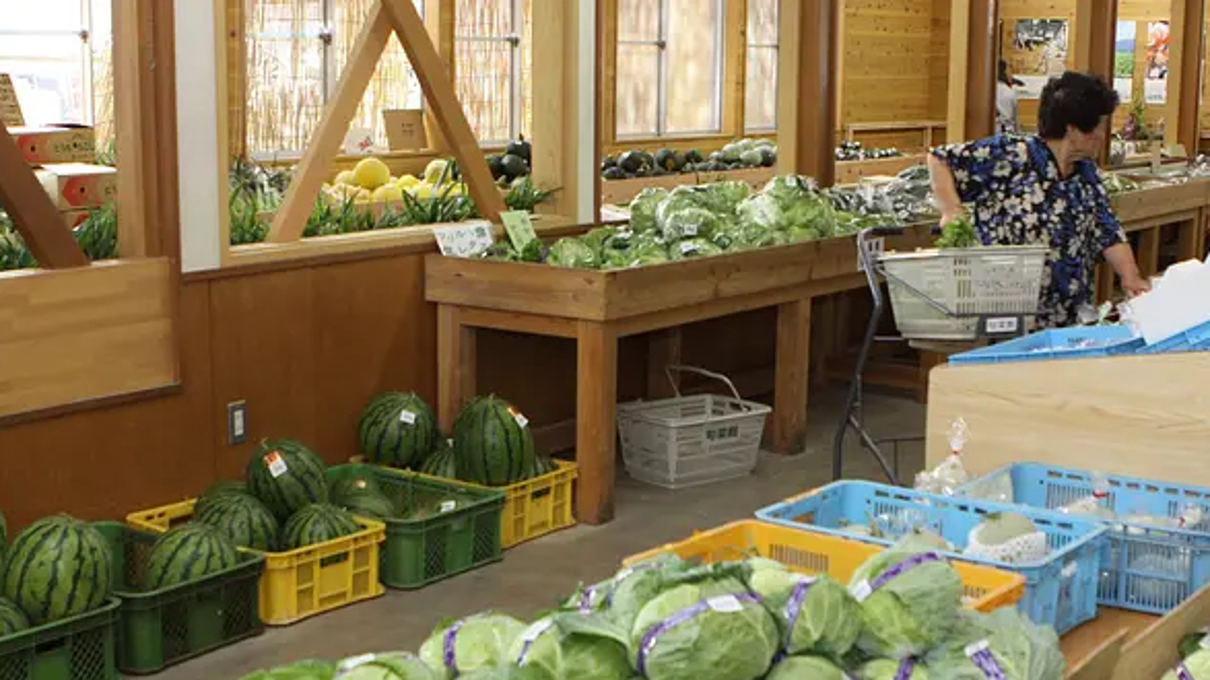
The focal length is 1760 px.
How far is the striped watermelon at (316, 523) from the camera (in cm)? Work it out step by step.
Edges: (280, 541), (359, 520)
Actual size ~ 25.2 cm
Size in the image = sqrt((359 - 280)**2 + (541 - 520)**2) = 82 px
Distance = focal length * actual size / size in the image = 1760 * 25.2 / 82 = 540.9 cm
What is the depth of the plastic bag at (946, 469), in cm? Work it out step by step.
Edges: (963, 419), (916, 489)
Actual size ~ 20.4 cm
Size in the image = sqrt((963 - 916)**2 + (489 - 419)**2) = 84 px
Distance = focal length * actual size / size in the image = 1760 * 20.4 / 84 = 427.4 cm
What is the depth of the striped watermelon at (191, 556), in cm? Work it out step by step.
Edges: (142, 577), (238, 549)
Actual size ~ 28.8 cm
Size in the image = sqrt((238 - 142)**2 + (577 - 549)**2) = 100 px
Distance = focal length * actual size / size in the image = 1760 * 28.8 / 100 = 506.9 cm
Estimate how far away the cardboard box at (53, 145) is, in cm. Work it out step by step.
Edges: (18, 147), (96, 141)
Actual size ~ 34.0 cm
Size in the image = sqrt((96 - 18)**2 + (147 - 141)**2) = 78 px
Distance = focal length * actual size / size in the image = 1760 * 34.0 / 78 = 767.2 cm
